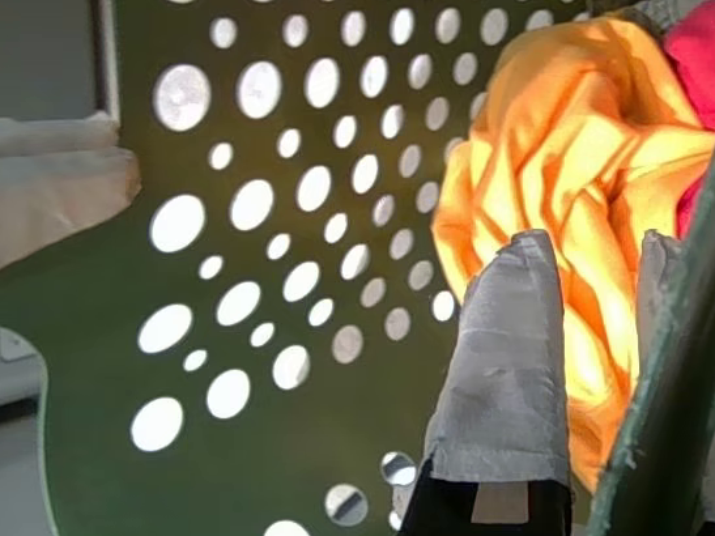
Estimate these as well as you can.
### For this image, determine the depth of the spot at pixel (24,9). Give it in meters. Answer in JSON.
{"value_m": 1.030}

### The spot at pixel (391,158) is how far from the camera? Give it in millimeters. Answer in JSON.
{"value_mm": 318}

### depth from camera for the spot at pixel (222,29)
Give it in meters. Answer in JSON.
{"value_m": 0.255}

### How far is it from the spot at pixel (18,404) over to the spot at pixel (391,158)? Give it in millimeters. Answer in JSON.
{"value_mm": 979}

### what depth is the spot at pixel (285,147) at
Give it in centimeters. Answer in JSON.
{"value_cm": 28.1}

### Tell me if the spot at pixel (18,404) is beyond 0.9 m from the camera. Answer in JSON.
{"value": true}

